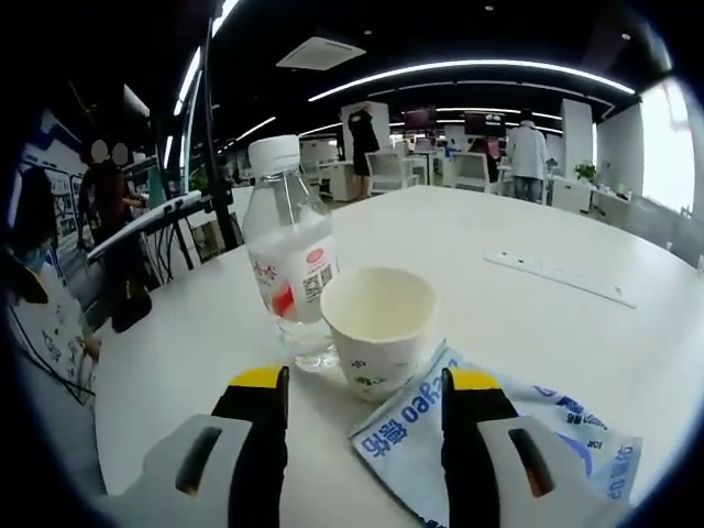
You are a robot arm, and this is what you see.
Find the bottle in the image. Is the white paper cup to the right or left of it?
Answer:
right
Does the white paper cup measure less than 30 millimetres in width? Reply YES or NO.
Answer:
NO
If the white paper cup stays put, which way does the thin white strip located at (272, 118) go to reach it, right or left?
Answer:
right
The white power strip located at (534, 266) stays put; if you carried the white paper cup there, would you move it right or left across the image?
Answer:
right
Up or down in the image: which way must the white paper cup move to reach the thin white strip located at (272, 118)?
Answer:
up
